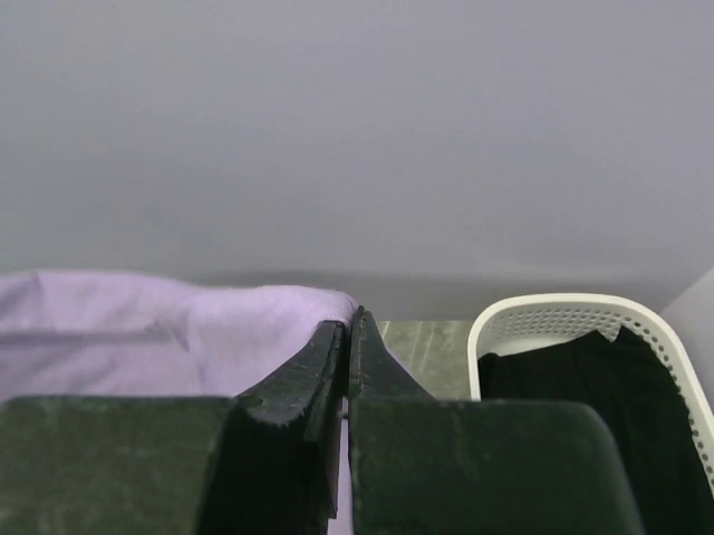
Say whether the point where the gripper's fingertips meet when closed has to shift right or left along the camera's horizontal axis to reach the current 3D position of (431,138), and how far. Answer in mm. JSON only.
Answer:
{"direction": "right", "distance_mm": 56}

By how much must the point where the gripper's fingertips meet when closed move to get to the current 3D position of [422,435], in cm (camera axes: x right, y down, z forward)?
(0.9, -0.6, -11.7)

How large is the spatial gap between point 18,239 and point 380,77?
0.45 metres

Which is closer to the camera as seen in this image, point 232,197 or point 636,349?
point 232,197

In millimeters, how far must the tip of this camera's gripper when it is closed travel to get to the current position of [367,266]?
356

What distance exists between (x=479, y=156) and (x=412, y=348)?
1.004 feet

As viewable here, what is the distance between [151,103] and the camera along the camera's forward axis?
0.32 m

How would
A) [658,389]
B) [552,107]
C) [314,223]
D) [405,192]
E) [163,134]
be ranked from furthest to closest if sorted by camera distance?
[658,389] → [314,223] → [405,192] → [163,134] → [552,107]

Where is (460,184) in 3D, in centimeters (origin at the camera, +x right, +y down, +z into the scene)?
(8.3, -7.2, 38.7)

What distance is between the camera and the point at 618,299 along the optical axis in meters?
0.52

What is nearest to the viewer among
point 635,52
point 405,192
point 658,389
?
point 635,52

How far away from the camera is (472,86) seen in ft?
1.00

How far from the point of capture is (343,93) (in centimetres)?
31.1

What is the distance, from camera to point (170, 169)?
15.10 inches

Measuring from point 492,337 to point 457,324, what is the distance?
0.07m

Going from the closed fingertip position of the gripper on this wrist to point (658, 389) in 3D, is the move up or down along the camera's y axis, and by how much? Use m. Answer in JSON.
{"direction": "down", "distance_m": 0.120}

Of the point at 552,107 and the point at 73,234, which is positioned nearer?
the point at 552,107

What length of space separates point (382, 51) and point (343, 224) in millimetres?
187

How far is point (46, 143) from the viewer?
361 millimetres

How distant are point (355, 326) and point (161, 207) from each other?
0.37 metres

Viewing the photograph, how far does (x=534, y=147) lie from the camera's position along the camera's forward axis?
1.145ft

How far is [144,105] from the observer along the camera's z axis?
0.33 meters

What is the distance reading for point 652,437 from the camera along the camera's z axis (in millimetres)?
472

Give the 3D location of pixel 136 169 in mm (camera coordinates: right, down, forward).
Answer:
(-202, -84, 384)

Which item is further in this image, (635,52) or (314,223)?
(314,223)

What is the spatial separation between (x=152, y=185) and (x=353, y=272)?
0.755ft

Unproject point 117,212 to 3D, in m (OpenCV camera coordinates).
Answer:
(-0.248, -0.054, 0.436)
